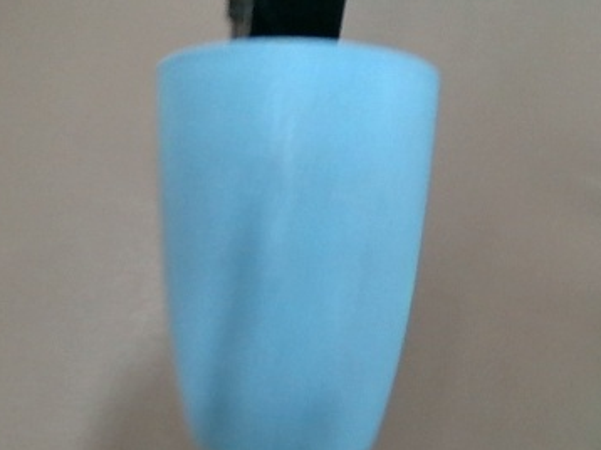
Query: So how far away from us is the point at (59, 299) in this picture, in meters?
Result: 0.618
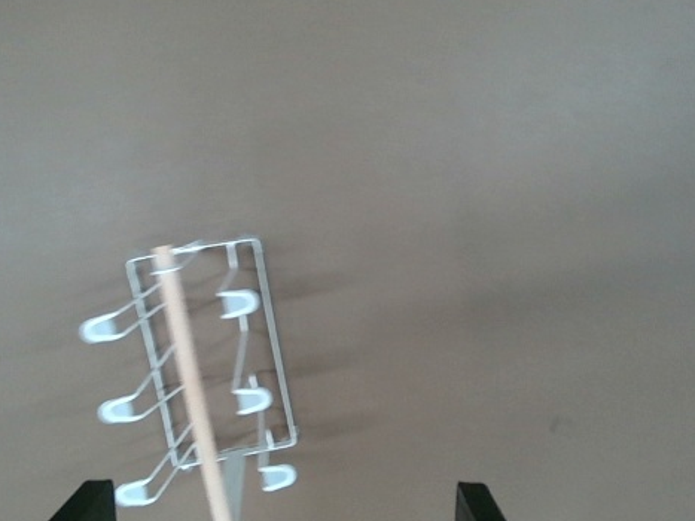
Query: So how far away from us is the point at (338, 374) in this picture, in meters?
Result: 0.621
